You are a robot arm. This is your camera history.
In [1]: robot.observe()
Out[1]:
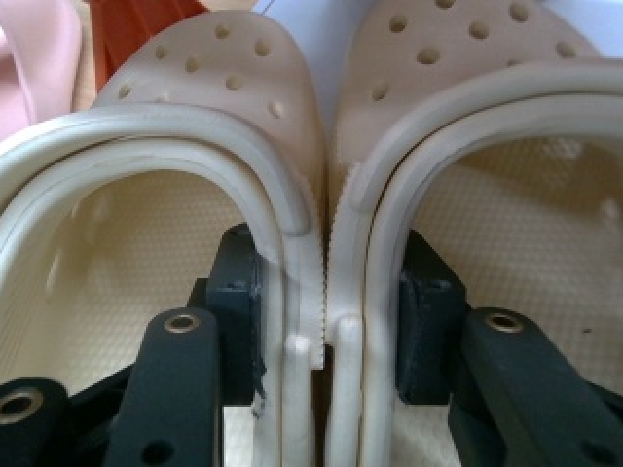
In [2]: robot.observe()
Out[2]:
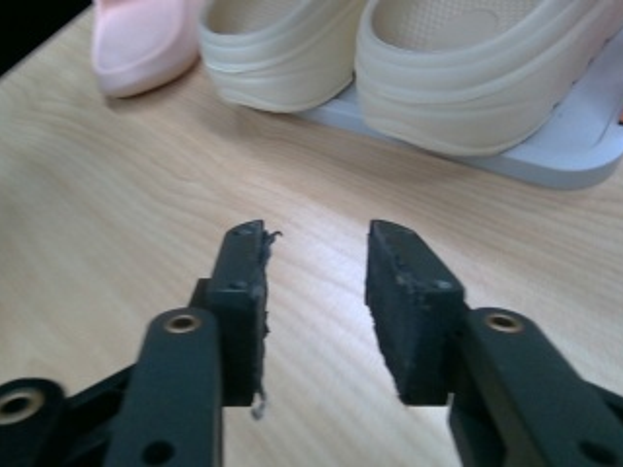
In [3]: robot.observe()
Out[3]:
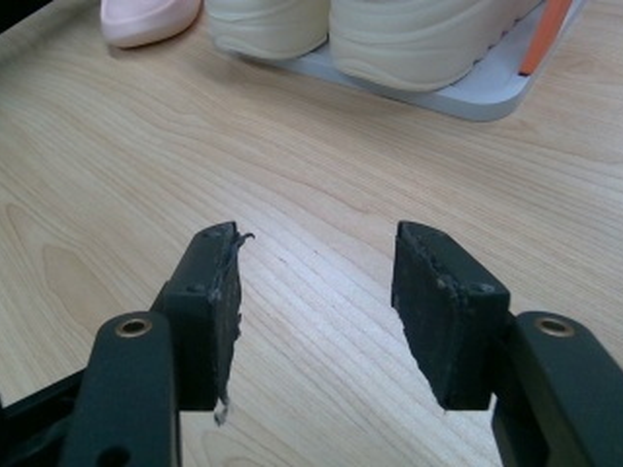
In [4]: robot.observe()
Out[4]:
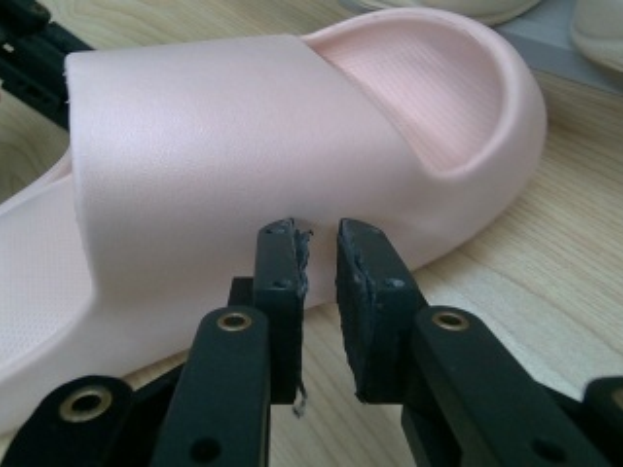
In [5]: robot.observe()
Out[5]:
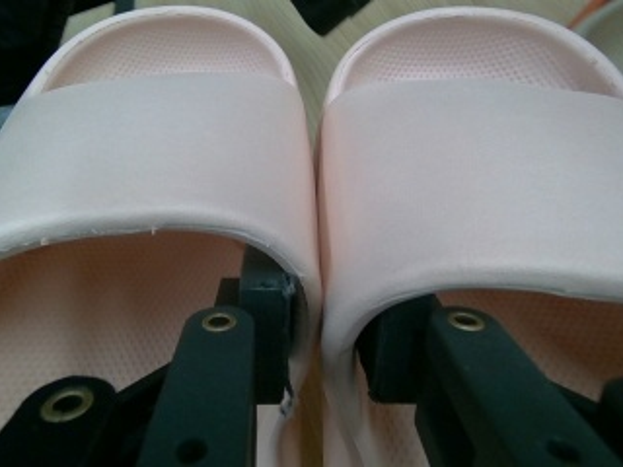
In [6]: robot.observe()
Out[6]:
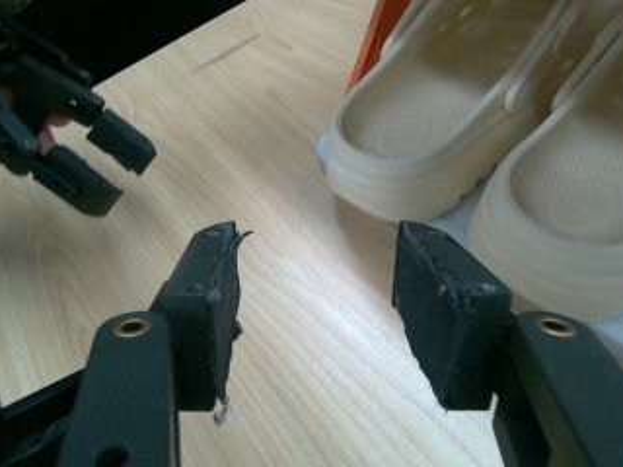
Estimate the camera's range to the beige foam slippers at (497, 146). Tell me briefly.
About 24.2 centimetres.
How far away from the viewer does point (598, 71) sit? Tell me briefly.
Somewhere near 21.5 centimetres.
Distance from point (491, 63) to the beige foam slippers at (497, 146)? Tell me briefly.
Just about 5.3 centimetres.
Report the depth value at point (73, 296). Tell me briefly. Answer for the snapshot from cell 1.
14.0 centimetres, roughly.
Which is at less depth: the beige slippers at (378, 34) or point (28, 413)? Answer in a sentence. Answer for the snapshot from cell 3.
Point (28, 413) is the nearer one.
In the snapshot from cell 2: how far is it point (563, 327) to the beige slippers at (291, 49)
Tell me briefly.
16.5 centimetres
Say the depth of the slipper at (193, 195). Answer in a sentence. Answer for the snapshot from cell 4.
I'd say 11.3 centimetres.
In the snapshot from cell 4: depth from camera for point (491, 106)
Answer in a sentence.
I'd estimate 13.3 centimetres.
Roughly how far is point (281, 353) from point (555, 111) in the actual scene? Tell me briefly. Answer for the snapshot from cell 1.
Just about 6.8 centimetres.
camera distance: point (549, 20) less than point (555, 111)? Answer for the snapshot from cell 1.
No.
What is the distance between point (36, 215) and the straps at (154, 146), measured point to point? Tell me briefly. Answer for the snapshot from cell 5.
2.6 centimetres or so.
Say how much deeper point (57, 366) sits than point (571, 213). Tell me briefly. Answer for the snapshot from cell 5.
6.1 centimetres, approximately.
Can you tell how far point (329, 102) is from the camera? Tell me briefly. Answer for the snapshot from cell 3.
Roughly 27.7 centimetres from the viewpoint.
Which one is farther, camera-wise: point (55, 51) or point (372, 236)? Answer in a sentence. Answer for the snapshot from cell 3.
I'd go with point (55, 51).
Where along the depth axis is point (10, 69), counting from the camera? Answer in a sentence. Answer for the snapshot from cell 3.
The depth is 38.2 centimetres.
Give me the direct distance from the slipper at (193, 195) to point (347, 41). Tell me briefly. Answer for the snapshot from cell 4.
Just about 9.9 centimetres.
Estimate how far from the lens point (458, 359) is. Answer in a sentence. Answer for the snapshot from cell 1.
It's 7.6 centimetres away.
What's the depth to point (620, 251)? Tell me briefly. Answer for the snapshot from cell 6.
About 17.3 centimetres from the camera.
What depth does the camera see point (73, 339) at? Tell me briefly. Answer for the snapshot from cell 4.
11.6 centimetres from the camera.
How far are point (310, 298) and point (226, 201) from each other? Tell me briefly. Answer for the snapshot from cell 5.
Somewhere around 2.7 centimetres.
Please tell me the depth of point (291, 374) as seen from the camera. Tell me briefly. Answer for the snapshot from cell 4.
Around 7.7 centimetres.
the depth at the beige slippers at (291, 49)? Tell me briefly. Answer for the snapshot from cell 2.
Looks like 20.3 centimetres.
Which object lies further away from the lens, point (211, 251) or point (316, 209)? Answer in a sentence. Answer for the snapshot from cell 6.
Point (316, 209) is more distant.
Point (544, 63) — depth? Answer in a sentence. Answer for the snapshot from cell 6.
I'd say 22.4 centimetres.
